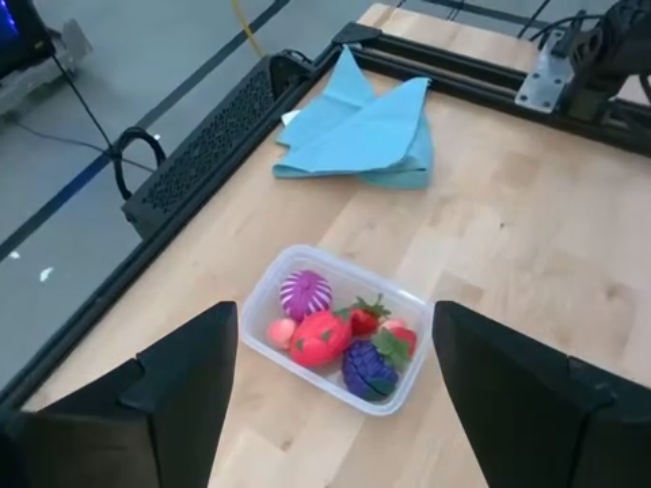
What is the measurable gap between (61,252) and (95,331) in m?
1.34

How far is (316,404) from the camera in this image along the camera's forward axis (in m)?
0.43

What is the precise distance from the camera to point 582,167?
22.95 inches

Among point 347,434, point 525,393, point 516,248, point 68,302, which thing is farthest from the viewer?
point 68,302

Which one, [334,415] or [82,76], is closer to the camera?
[334,415]

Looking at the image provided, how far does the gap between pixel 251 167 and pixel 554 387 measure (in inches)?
22.28

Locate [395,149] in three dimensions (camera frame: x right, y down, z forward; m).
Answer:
(0.086, -0.118, 0.555)

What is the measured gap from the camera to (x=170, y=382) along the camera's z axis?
6.4 cm

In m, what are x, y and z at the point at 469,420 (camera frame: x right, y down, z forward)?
(0.029, 0.036, 0.090)

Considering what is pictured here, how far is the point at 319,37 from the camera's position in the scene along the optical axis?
7.403 ft

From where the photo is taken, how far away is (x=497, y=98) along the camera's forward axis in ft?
2.09

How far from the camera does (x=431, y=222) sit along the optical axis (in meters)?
0.54

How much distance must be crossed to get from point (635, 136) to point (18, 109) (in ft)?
8.18

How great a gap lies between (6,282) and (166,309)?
1447mm

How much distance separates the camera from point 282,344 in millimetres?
439

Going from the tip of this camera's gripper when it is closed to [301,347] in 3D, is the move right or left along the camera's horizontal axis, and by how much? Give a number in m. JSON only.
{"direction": "left", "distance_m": 0.027}

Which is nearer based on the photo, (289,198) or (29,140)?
(289,198)

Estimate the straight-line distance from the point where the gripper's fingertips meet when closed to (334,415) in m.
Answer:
0.34

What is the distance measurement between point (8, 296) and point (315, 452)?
5.189ft

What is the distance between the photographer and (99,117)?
200.9 cm

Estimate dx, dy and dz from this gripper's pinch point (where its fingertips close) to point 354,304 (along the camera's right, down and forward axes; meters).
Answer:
(0.026, 0.043, 0.353)

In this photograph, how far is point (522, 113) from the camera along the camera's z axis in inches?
24.70

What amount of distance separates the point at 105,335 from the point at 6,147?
1990 millimetres

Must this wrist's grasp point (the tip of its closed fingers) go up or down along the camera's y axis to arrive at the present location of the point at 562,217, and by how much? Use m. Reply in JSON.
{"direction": "up", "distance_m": 0.052}

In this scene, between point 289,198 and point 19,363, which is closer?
point 289,198

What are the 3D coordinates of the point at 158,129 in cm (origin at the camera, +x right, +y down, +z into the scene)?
(-75.9, -51.7, 193.9)

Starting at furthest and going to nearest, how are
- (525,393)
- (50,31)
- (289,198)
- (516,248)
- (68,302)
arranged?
(50,31) → (68,302) → (289,198) → (516,248) → (525,393)
